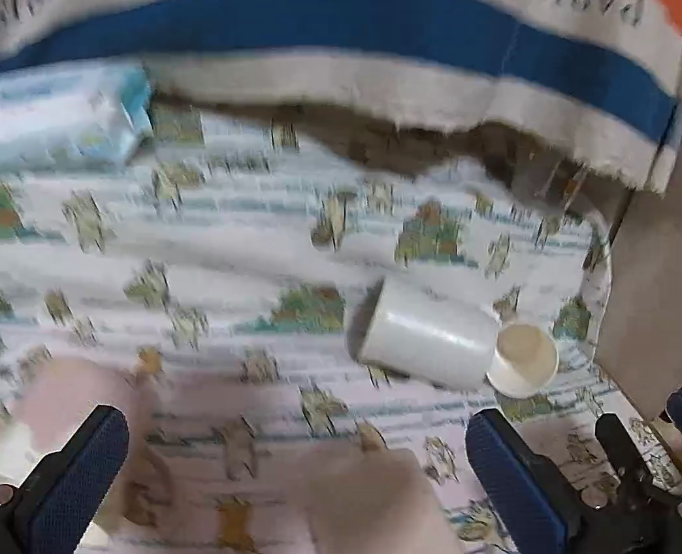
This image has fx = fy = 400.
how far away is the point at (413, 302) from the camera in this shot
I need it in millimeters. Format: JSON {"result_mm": 337}
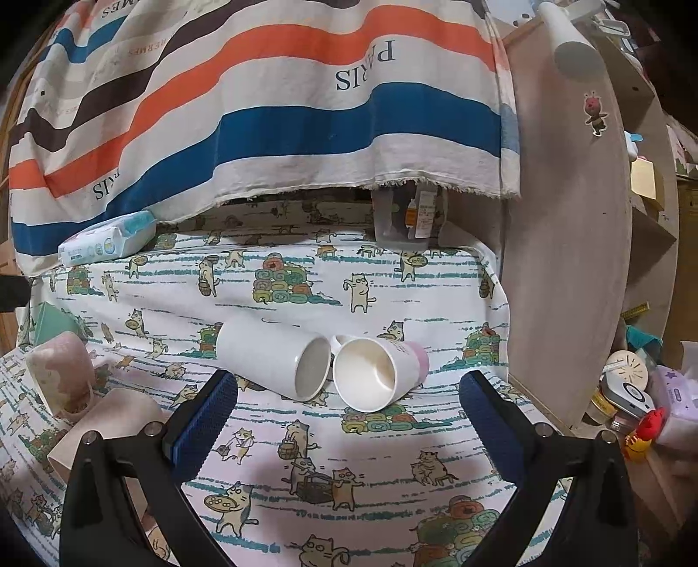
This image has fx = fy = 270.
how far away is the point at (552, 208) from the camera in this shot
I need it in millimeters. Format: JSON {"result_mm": 233}
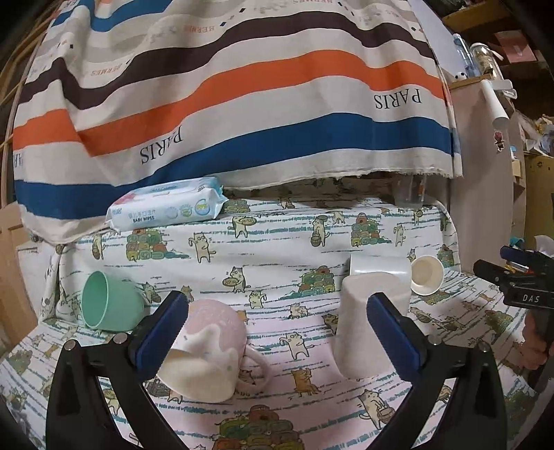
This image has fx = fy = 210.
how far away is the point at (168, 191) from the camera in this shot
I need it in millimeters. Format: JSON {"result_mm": 320}
